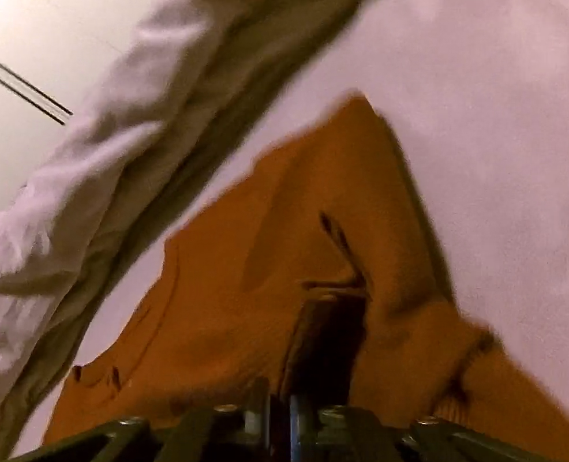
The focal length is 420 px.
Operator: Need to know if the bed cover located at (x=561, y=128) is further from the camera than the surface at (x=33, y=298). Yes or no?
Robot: no
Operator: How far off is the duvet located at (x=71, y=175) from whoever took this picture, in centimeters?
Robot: about 40.3 cm
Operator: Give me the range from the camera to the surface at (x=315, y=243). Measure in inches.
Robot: about 6.9 in
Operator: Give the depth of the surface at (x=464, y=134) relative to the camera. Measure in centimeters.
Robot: about 18.5 cm
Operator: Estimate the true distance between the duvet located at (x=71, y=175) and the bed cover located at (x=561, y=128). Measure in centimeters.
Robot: about 41.8 cm
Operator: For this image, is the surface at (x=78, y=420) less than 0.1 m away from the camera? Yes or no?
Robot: no
